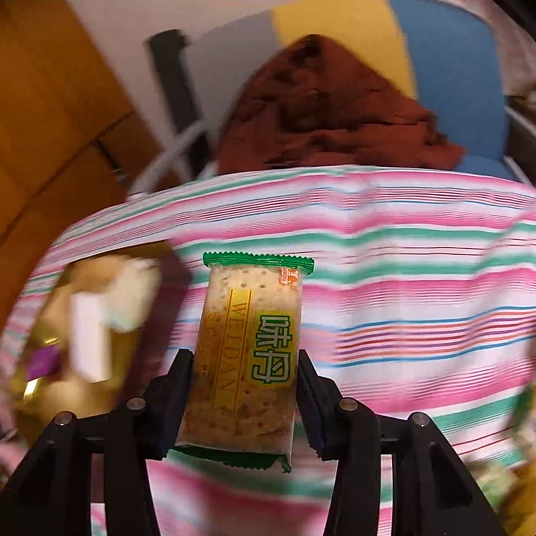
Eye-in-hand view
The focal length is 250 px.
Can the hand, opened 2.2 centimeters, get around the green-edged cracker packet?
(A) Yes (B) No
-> (B) No
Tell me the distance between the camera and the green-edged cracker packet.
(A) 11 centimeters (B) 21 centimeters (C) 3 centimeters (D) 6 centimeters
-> (A) 11 centimeters
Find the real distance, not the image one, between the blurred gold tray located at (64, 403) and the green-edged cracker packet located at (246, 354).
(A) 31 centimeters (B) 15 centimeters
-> (A) 31 centimeters
